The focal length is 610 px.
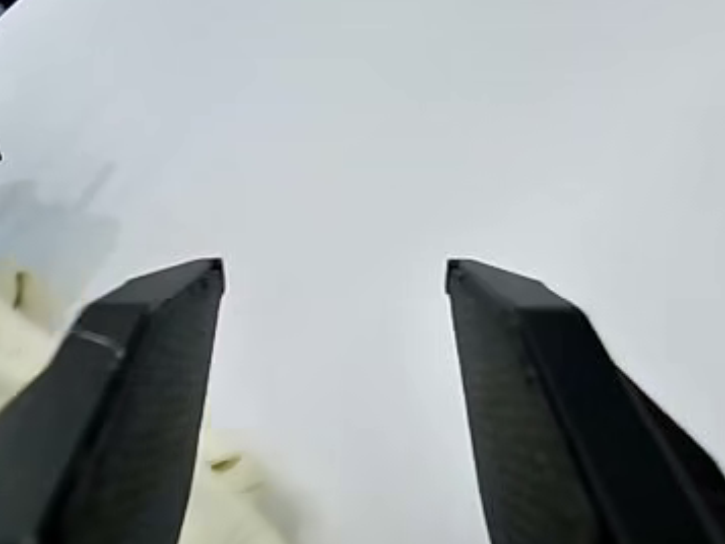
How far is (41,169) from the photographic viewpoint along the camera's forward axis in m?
0.35

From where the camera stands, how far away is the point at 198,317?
0.289ft

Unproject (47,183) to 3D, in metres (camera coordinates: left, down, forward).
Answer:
(0.177, -0.050, 0.339)

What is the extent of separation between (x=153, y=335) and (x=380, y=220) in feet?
0.44

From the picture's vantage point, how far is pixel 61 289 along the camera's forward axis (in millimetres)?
272

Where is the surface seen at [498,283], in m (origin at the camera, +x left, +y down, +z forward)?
(-0.019, 0.001, 0.086)

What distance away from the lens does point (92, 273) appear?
0.27 metres

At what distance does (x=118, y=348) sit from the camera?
67 mm

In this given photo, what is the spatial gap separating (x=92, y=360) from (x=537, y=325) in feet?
0.16

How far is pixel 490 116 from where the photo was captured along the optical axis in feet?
0.65

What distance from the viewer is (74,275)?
0.27 m

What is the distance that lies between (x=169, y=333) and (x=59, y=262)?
24.1 centimetres

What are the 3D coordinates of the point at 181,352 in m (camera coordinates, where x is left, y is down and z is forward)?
(0.024, 0.010, 0.081)

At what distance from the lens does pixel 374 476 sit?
0.488 ft

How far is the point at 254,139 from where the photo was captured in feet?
0.86
